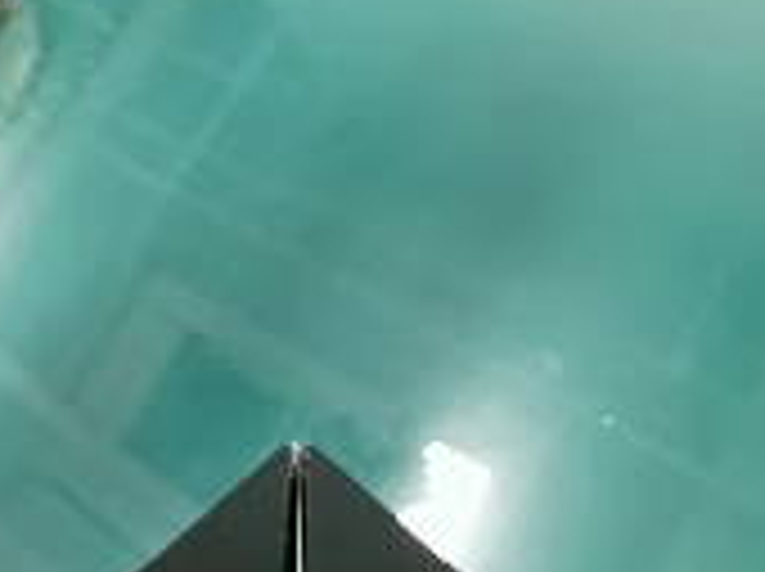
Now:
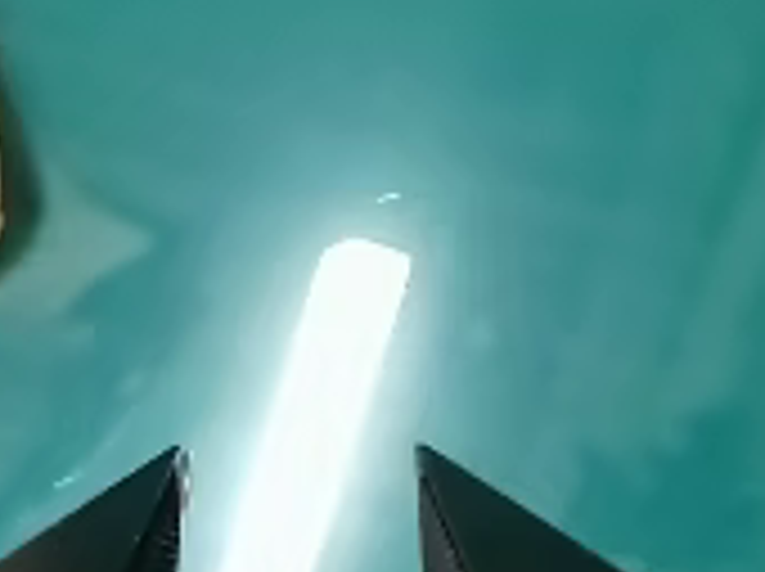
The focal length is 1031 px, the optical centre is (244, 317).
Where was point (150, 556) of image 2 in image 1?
on the gripper
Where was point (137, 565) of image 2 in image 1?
on the gripper
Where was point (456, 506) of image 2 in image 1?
on the gripper
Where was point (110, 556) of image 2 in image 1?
on the gripper
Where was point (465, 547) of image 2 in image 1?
on the gripper
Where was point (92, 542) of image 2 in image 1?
on the gripper
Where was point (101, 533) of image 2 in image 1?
on the gripper
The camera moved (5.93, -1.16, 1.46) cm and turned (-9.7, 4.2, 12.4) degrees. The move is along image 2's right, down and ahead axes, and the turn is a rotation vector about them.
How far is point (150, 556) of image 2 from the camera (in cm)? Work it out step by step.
Same point in image 1: it moves with the camera, so can't triangulate
Estimated depth ≈ 14.1 cm
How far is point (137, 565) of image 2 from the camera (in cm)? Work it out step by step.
Same point in image 1: it moves with the camera, so can't triangulate
Estimated depth ≈ 13.4 cm
